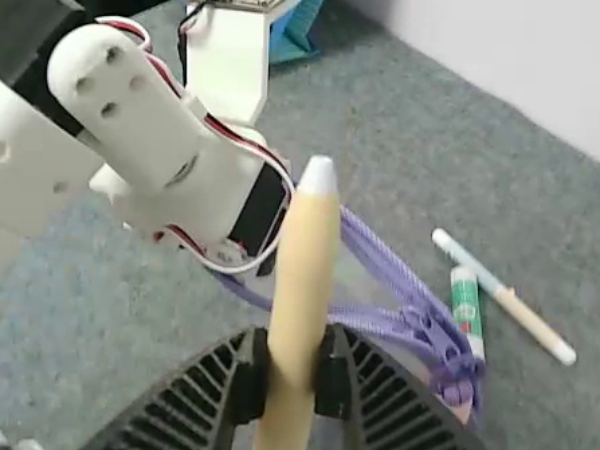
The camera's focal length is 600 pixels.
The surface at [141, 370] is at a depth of 16 inches.
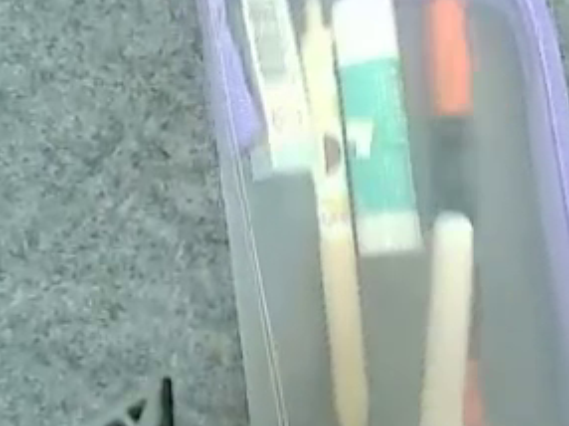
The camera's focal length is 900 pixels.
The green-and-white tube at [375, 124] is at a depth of 12 inches.
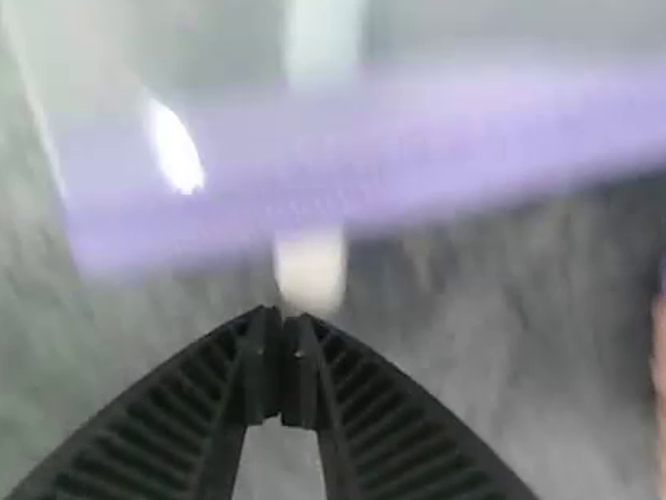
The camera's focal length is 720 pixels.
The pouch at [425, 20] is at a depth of 5 inches.
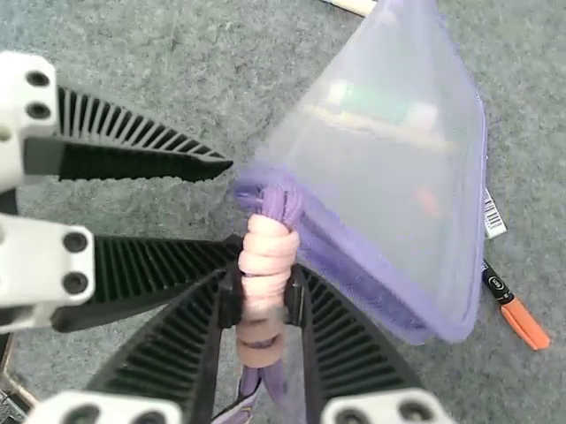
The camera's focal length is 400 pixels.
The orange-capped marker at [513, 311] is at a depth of 11 inches.
